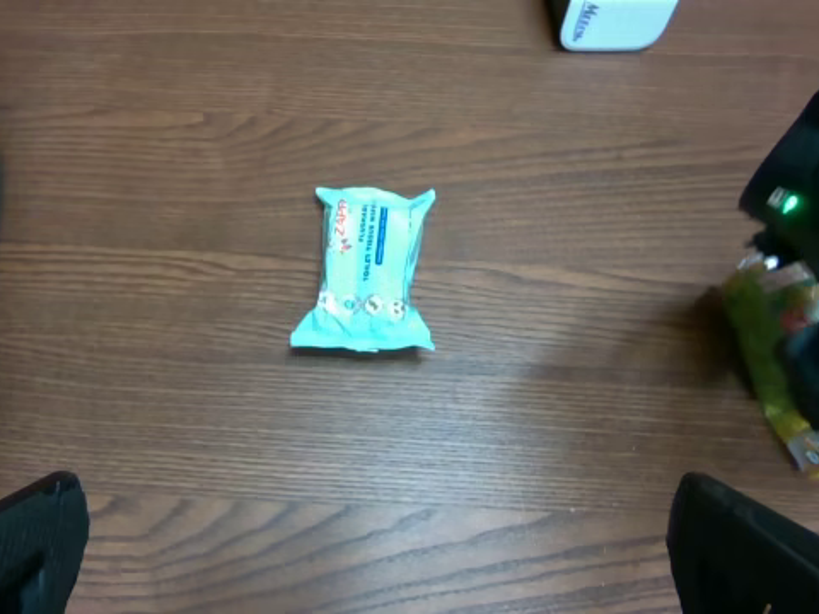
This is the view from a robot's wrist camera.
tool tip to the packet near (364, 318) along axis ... 23 centimetres.
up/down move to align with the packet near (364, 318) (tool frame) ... Down by 8 centimetres.
